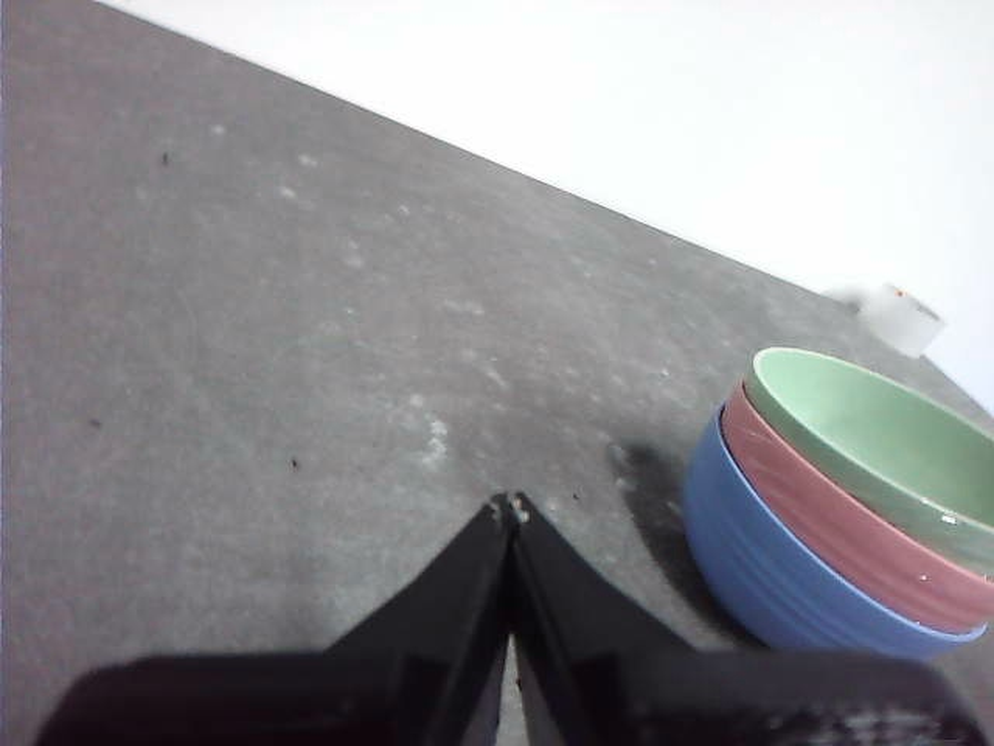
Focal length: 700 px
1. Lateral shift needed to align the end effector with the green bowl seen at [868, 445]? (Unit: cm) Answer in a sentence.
In the left-right direction, the green bowl seen at [868, 445] is displaced from the claw by 20.1 centimetres right.
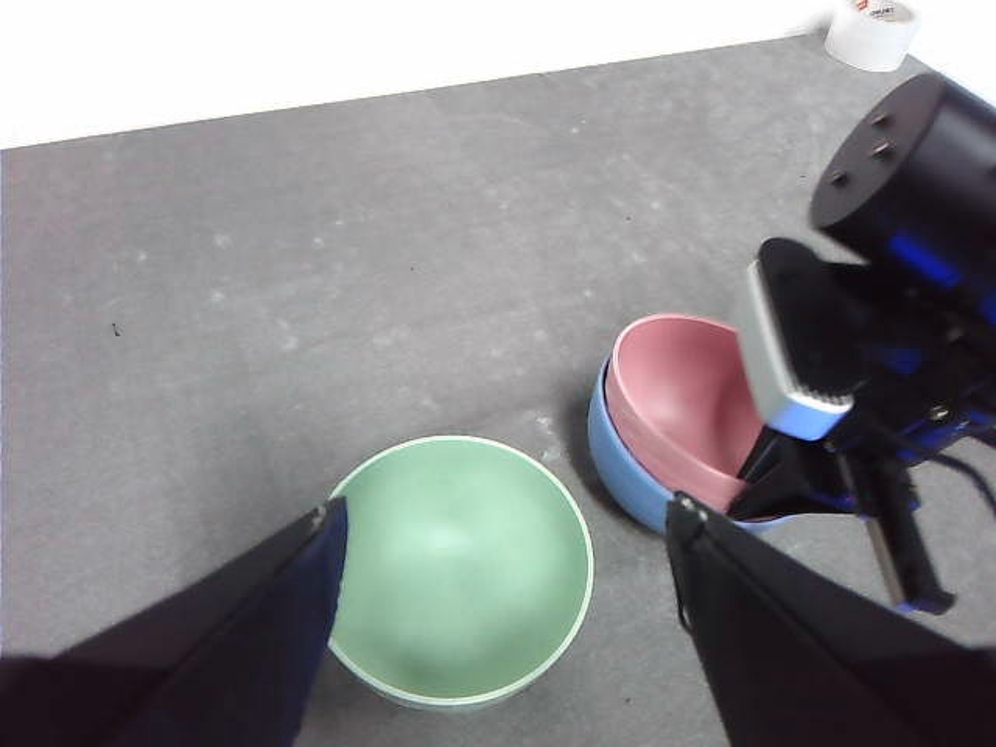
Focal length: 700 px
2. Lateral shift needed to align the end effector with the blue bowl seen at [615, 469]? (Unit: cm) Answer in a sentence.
In the left-right direction, the blue bowl seen at [615, 469] is displaced from the claw by 6.3 centimetres right.
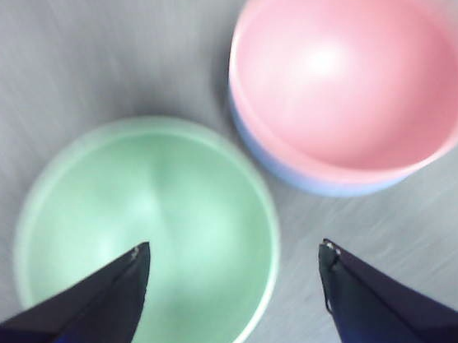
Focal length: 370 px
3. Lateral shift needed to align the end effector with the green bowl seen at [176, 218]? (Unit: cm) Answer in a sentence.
In the left-right direction, the green bowl seen at [176, 218] is displaced from the claw by 4.6 centimetres left.
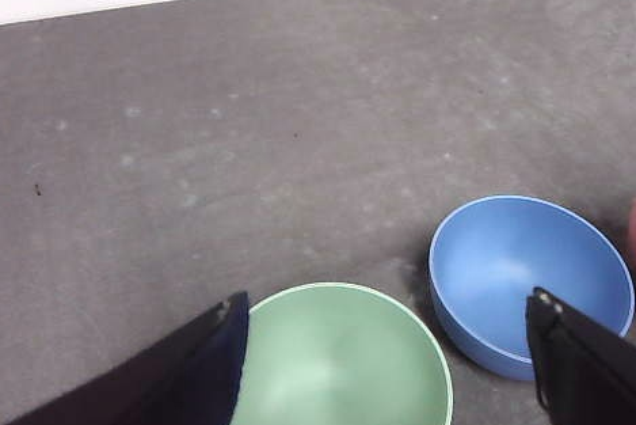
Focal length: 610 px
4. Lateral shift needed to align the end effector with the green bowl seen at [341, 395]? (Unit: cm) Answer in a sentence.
In the left-right direction, the green bowl seen at [341, 395] is displaced from the claw by 3.5 centimetres left.
